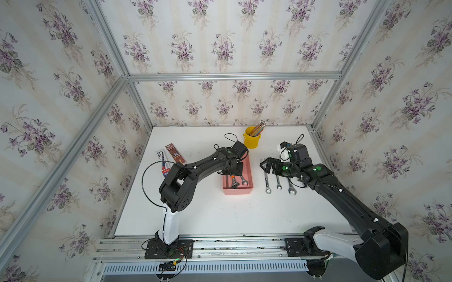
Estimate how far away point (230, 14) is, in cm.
77.6
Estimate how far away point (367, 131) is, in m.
0.833
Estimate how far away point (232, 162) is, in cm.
69.0
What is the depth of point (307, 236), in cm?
68.0
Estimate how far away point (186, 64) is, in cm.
93.8
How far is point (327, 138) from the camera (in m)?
1.142
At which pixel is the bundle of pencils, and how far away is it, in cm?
(260, 126), 101.0 cm
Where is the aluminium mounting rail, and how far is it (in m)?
(108, 249), 0.759 m
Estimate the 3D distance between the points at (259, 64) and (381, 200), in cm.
87.4
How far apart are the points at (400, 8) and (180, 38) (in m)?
0.919
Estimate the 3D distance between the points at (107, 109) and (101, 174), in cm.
29.8
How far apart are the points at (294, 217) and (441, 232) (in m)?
0.469
